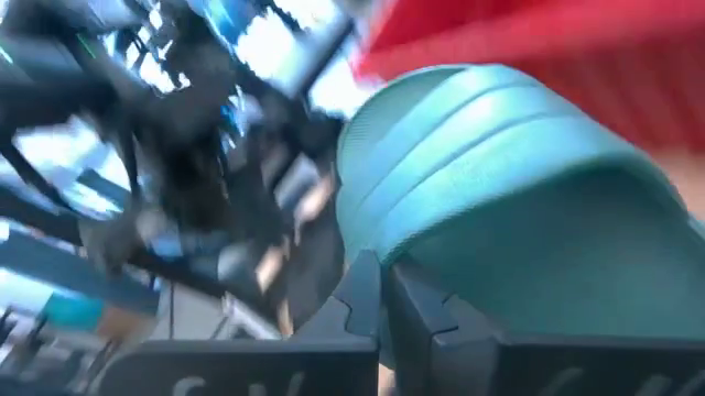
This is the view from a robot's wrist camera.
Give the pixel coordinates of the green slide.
column 518, row 221
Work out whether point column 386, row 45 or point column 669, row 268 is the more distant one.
point column 386, row 45
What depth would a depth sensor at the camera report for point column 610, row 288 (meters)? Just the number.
0.110
